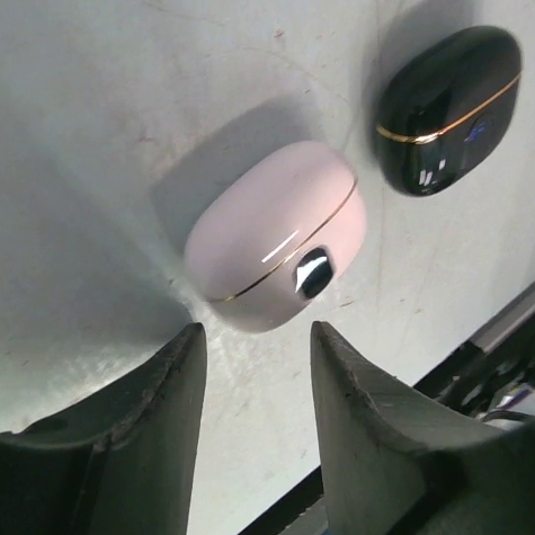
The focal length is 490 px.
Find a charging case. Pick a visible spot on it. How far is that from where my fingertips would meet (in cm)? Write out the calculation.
Where the fingertips would meet: at (249, 329), depth ≈ 14.9 cm
Charging case: at (448, 100), depth ≈ 13.6 cm
Forward = object depth - fingertip depth = 13.6 - 14.9 = -1.3 cm
Right of the fingertips ≈ 5.6 cm
Down from the fingertips ≈ -6.6 cm
Distance = √(forward² + right² + down²) = √((-1.3)² + 5.6² + (-6.6)²) = 8.8 cm
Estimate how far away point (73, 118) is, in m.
0.097
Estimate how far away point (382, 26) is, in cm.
13.4
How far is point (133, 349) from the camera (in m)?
0.139
